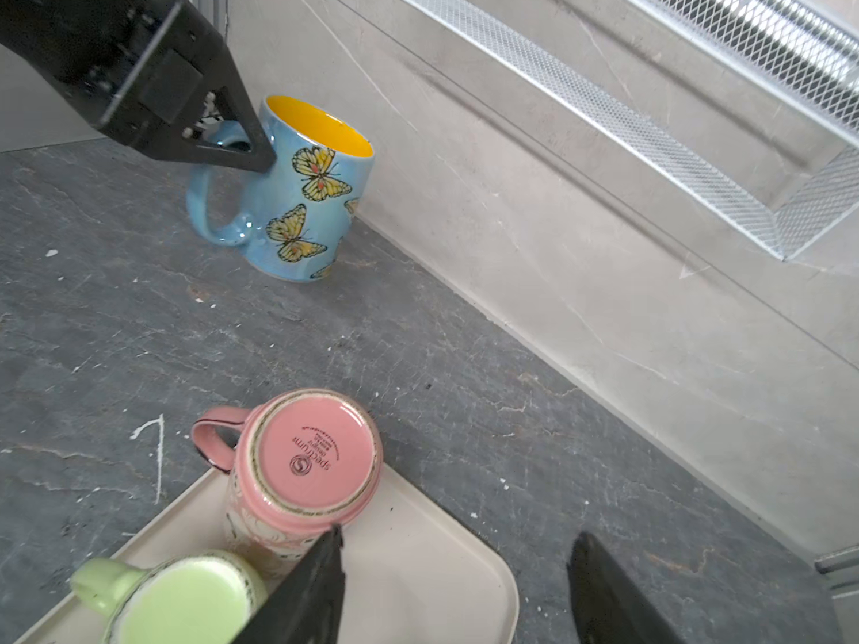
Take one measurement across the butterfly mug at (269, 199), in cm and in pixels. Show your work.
True size ~ 12.6 cm
Edges: (244, 256), (312, 106)
Apparent size = sqrt((312 - 244)**2 + (256 - 106)**2) = 165 px
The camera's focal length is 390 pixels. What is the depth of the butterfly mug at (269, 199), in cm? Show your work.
Distance = focal length * true size / apparent size = 390 * 12.6 / 165 = 29.8 cm
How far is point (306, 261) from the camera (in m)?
0.324
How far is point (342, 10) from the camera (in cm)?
51.0
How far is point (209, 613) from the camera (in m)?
0.182
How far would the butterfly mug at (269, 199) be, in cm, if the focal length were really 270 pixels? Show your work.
Distance = focal length * true size / apparent size = 270 * 12.6 / 165 = 20.6 cm
